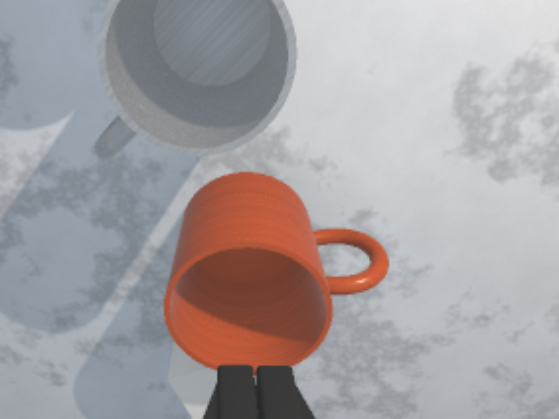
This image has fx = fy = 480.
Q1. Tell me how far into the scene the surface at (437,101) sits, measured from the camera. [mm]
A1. That's 296 mm.

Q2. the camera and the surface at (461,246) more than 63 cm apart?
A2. No.

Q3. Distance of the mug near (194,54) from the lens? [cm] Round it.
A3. Looks like 27 cm.

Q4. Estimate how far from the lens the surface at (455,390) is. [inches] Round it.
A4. That's 16 in.

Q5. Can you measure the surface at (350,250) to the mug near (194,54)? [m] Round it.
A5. I'd say 0.17 m.

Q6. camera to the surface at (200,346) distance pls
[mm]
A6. The surface at (200,346) sits about 267 mm away.

